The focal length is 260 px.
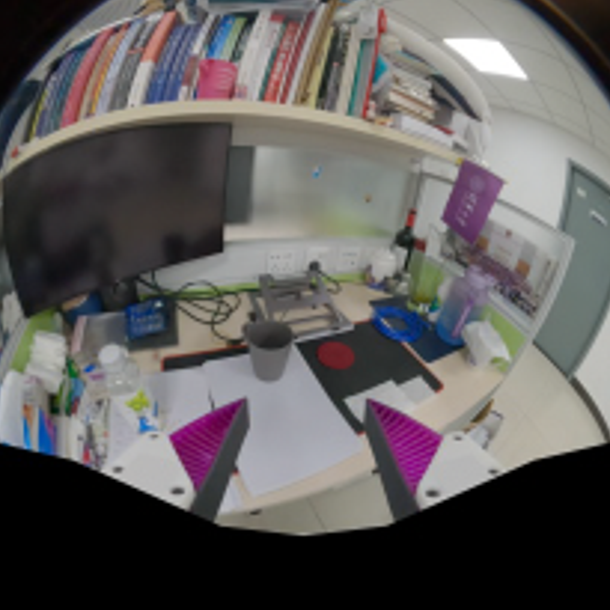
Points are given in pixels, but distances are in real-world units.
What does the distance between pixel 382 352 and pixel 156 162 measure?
661 millimetres

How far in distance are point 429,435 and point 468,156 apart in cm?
83.1

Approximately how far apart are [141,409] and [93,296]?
1.252 feet

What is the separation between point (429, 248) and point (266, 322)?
54.1 centimetres

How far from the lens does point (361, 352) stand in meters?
0.606

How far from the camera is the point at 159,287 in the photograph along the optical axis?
646 mm

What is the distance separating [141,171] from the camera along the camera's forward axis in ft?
1.237

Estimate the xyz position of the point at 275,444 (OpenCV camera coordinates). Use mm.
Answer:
(-50, 234, 388)

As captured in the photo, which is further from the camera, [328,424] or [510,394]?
[510,394]

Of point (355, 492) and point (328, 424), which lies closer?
point (328, 424)

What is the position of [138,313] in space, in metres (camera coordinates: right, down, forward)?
(-0.407, 0.024, 0.541)

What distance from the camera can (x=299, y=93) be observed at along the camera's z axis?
386 millimetres

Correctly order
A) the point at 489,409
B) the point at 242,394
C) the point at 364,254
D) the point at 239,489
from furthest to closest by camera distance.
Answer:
the point at 489,409, the point at 364,254, the point at 242,394, the point at 239,489

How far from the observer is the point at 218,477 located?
0.083 m

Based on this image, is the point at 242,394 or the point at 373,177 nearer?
the point at 242,394

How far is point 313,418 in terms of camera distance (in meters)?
0.442

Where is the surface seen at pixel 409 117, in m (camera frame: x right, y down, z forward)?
(0.237, -0.424, 0.437)

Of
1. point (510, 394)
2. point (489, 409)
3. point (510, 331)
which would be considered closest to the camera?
point (510, 331)

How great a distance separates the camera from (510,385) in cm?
139.9

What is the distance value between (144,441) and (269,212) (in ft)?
2.177

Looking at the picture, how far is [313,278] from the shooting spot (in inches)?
29.99

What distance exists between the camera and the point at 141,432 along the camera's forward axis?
33.9 centimetres

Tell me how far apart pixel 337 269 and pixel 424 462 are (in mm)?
789
